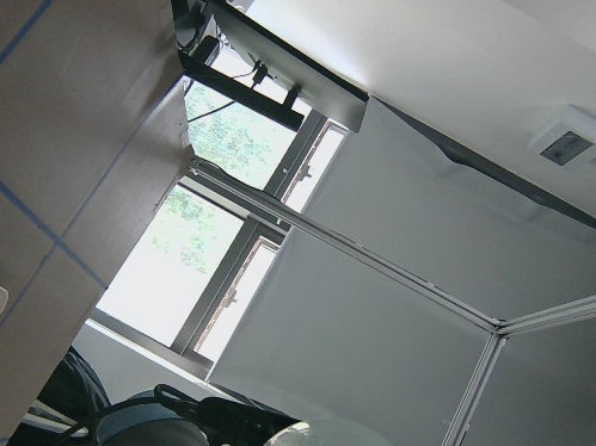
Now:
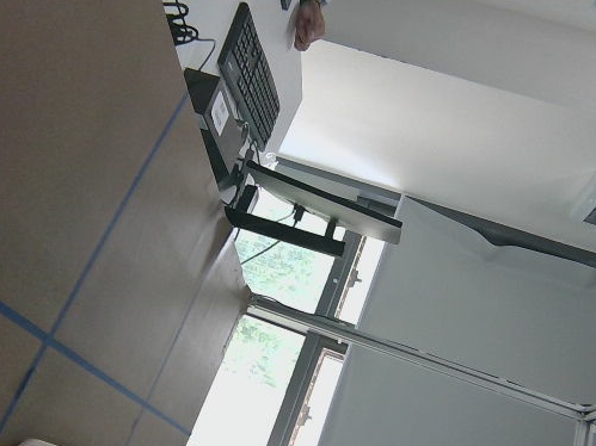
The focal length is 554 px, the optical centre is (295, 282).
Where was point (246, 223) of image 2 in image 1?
[200, 73]
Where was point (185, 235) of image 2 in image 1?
[126, 59]
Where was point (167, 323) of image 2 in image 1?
[94, 158]
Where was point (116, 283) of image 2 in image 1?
[35, 89]
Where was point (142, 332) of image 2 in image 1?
[63, 158]
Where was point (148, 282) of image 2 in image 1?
[76, 101]
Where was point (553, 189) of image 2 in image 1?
[519, 115]
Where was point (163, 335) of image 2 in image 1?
[87, 170]
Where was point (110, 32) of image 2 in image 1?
out of view
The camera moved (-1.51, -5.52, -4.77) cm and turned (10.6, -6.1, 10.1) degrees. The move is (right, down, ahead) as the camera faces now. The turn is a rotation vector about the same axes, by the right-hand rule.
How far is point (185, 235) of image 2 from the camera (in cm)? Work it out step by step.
Same point in image 1: (126, 59)
Lens distortion: small
With the camera's turn undone = (126, 59) rotated by (-10.6, 6.1, -10.1) degrees = (170, 200)
Shift in y = 200 - 235 = -35 px
Pixels from centre = 200 - 282 = -82 px
Depth = (focal length * move down - pixels from centre * move ahead) / shift = (554 * (-5.52) - (-82) * (-4.77)) / (-35) = (-3058.08 - 391.14) / (-35) = -3449.22 / (-35) = 98.5 cm
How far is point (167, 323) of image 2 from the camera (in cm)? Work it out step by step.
Same point in image 1: (94, 158)
Lens distortion: small
With the camera's turn undone = (94, 158) rotated by (-10.6, 6.1, -10.1) degrees = (153, 294)
Shift in y = 294 - 323 = -29 px
Pixels from centre = 294 - 282 = 12 px
Depth = (focal length * move down - pixels from centre * move ahead) / shift = (554 * (-5.52) - 12 * (-4.77)) / (-29) = (-3058.08 - (-57.24)) / (-29) = -3000.84 / (-29) = 103.5 cm
